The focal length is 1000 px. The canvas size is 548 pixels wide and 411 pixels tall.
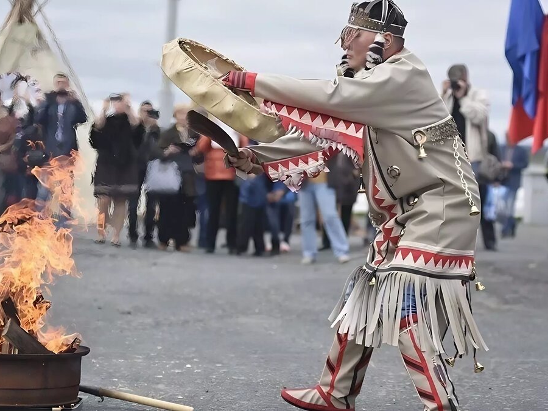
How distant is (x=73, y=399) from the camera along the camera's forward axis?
449cm

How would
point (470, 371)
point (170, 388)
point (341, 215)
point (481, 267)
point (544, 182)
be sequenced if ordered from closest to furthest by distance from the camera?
point (170, 388)
point (470, 371)
point (481, 267)
point (341, 215)
point (544, 182)

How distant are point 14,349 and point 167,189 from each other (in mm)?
7562

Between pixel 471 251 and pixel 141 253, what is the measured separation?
777cm

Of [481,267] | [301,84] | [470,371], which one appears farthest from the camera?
[481,267]

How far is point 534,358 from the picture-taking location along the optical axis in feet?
22.7

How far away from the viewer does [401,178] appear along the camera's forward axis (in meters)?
4.30

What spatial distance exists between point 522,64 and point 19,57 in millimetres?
6441

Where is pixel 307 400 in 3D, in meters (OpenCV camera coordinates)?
(0.16, 0.91, 4.65)

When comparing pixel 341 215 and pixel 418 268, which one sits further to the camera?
pixel 341 215

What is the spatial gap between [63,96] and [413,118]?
8.87 ft

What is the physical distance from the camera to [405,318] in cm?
429

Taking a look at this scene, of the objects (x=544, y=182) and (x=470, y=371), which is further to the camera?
(x=544, y=182)

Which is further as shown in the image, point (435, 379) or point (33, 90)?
point (33, 90)

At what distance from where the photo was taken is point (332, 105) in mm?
4144

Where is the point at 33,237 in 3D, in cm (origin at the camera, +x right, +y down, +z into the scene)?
(-112, 15, 463)

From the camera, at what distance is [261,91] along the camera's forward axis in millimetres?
4172

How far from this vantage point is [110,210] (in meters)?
8.88

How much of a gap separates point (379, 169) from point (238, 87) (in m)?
0.71

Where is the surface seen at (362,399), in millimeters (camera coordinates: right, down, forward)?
(487, 1065, 5505)

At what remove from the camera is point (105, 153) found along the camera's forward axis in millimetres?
8344

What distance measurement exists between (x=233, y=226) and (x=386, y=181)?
901 centimetres

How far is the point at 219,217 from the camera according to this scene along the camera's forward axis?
1296 centimetres
